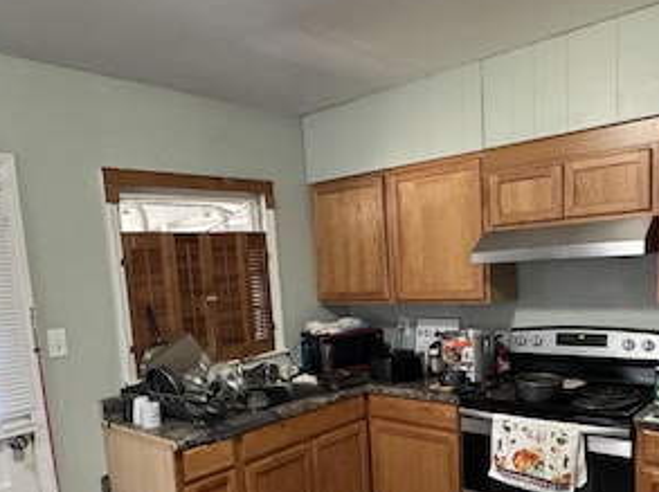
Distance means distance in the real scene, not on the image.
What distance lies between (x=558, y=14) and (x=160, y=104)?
182cm

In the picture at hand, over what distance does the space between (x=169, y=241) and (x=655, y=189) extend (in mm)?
2205

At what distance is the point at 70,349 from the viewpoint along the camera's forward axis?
8.31 feet

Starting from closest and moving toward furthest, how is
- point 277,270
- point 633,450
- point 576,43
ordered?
point 633,450, point 576,43, point 277,270

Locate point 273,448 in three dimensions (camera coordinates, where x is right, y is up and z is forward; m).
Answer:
(-0.26, -0.94, 2.54)

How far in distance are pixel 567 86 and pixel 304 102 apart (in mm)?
1391

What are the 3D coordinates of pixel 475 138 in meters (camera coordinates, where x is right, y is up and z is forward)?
(0.71, 0.49, 2.94)

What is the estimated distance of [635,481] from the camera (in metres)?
2.11

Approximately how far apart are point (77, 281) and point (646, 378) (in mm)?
2626

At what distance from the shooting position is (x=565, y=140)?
2642 millimetres

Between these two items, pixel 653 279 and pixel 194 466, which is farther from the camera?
pixel 653 279

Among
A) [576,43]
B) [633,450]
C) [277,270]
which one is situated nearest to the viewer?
[633,450]

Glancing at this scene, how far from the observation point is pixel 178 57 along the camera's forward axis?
8.62 feet

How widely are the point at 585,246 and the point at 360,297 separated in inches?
54.0

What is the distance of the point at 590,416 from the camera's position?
222 centimetres

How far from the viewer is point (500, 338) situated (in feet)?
10.2

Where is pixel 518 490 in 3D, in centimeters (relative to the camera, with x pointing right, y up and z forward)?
(84, -109, 240)

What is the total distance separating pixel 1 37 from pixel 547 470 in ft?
8.91

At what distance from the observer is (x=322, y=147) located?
11.8 feet

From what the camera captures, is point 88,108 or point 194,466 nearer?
point 194,466

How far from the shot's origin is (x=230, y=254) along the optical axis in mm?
3234

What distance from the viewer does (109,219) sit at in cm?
273
